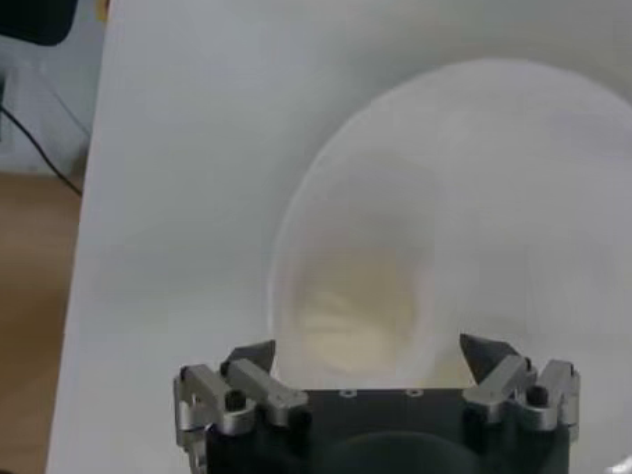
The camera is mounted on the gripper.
How far from the bun seen at [360, 309] is point [243, 391]?
Answer:
Best guess: 15.4 cm.
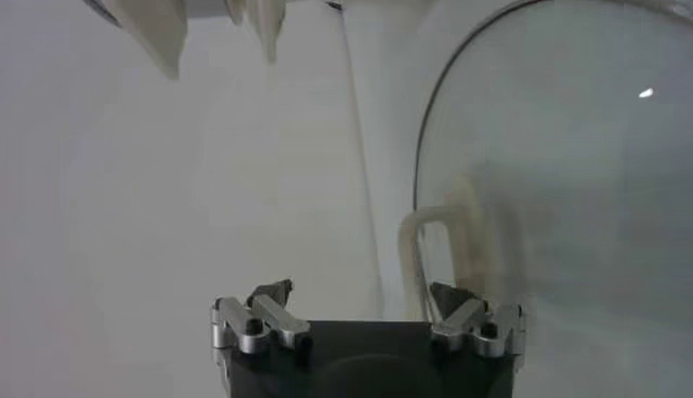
How far from the cover seen at [563, 195] is point [49, 25]?
Answer:
Best guess: 63.7 cm.
